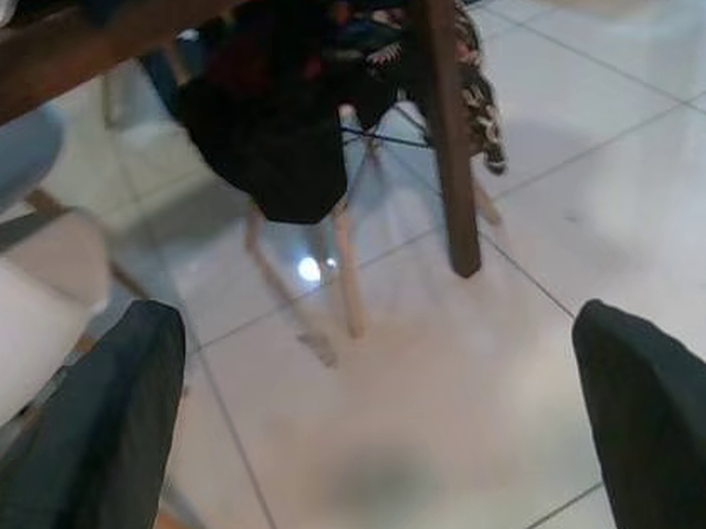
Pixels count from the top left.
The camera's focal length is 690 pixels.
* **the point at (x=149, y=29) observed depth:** 63 cm
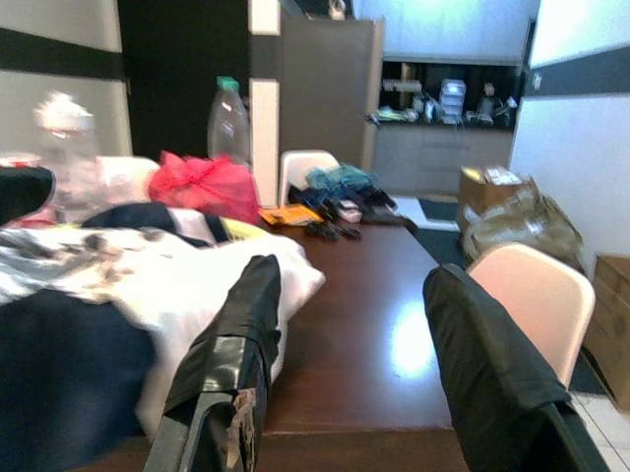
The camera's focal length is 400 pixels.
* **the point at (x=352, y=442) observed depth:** 30 cm
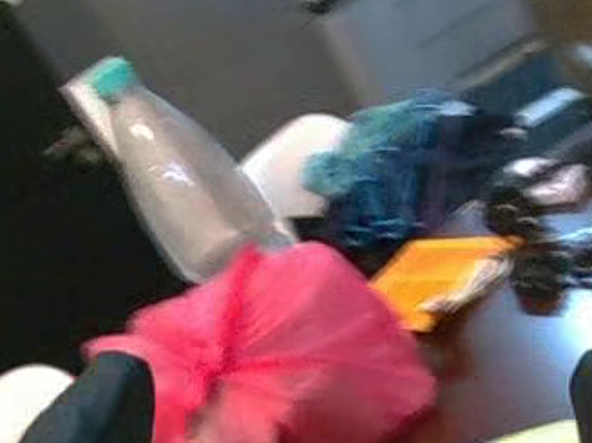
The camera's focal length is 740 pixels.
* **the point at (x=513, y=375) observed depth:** 40 cm
